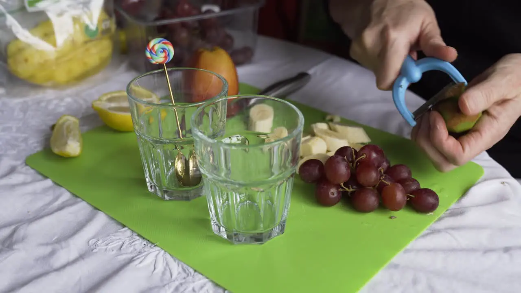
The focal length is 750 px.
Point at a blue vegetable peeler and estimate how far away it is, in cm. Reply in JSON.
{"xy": [414, 76], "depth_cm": 69.1}
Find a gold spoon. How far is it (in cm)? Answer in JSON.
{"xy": [180, 161], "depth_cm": 64.6}
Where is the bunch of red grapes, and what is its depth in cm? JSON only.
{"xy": [366, 182], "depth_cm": 63.0}
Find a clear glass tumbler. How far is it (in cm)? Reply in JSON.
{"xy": [248, 163], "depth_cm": 56.8}
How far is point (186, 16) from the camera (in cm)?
87.1
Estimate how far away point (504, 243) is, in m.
0.603
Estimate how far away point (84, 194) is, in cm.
65.6
